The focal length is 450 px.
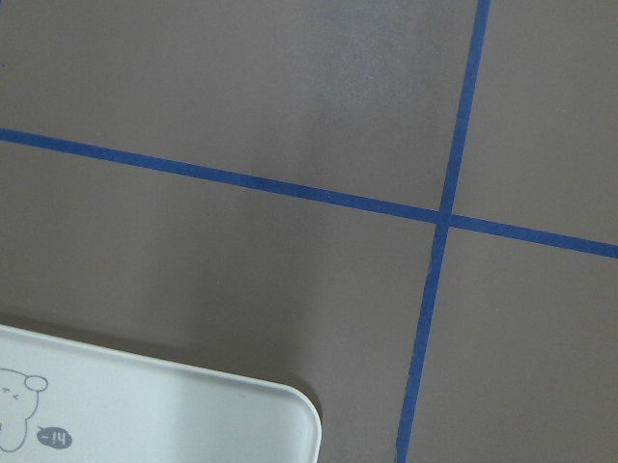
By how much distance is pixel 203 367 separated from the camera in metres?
0.344

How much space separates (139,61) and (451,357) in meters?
0.344

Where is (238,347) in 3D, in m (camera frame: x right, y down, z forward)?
(-0.055, 0.092, 0.349)

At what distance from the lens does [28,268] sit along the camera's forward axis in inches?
14.11

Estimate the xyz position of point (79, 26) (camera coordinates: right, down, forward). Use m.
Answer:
(-0.190, -0.169, 0.368)

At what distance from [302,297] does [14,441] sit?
10.03 inches

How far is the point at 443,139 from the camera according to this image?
0.351 metres

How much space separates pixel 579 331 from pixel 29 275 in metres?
0.435

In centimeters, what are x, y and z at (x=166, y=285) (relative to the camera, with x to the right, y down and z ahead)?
(-11.3, 4.5, 35.4)

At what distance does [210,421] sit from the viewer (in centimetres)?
34.4

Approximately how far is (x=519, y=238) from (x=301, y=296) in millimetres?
176

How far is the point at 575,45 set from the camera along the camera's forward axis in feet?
1.153

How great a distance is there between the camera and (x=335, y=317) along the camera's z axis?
0.348 m

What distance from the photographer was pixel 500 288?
13.54 inches

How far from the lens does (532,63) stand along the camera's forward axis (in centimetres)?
35.2

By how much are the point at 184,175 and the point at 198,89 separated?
0.071m

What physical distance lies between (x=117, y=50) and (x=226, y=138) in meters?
0.118

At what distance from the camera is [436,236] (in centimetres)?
34.8
